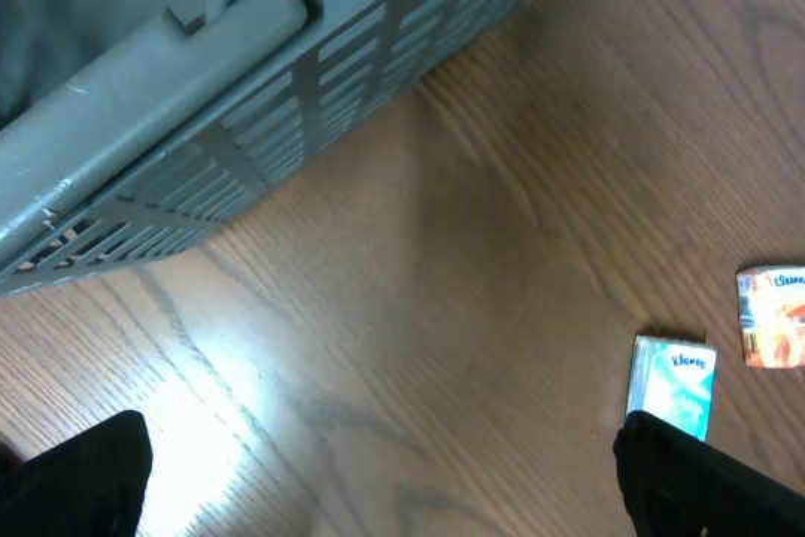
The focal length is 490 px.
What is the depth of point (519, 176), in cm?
36.7
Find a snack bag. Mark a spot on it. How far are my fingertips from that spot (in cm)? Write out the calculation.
Where the fingertips would meet: at (374, 441), depth ≈ 9.5 cm
Snack bag: at (781, 290), depth ≈ 35.4 cm
Forward = object depth − fingertip depth = 35.4 − 9.5 = 25.9 cm
Right of the fingertips ≈ 29.9 cm
Down from the fingertips ≈ -1.9 cm
Straight-line distance = √(forward² + right² + down²) = √(25.9² + 29.9² + (-1.9)²) = 39.6 cm
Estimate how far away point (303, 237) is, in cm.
35.1
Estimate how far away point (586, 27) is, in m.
0.374
